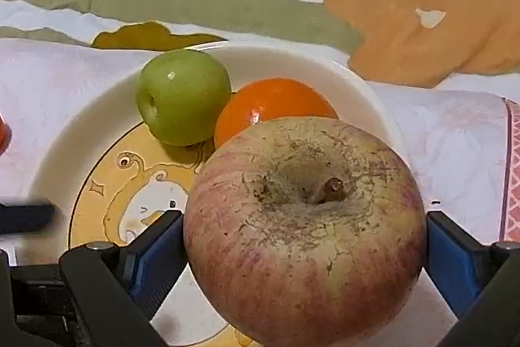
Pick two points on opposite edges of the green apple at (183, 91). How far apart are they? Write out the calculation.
Physical size ≈ 5.2 cm
Opposite edges: (183, 49), (183, 145)
Apparent size = 145 - 49 = 96 px
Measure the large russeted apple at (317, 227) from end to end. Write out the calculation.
Physical size ≈ 5.9 cm
Opposite edges: (191, 266), (420, 197)
Apparent size = sqrt((420 - 191)^2 + (266 - 197)^2) = 239 px
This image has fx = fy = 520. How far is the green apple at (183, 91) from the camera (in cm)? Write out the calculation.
Distance = focal length * physical size / apparent size = 520 * 5.2 / 96 = 28.2 cm
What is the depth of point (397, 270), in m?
0.112
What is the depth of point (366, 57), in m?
0.600
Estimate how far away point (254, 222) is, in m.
0.114
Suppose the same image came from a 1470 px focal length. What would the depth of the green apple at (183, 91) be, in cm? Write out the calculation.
Distance = focal length * physical size / apparent size = 1470 * 5.2 / 96 = 79.6 cm
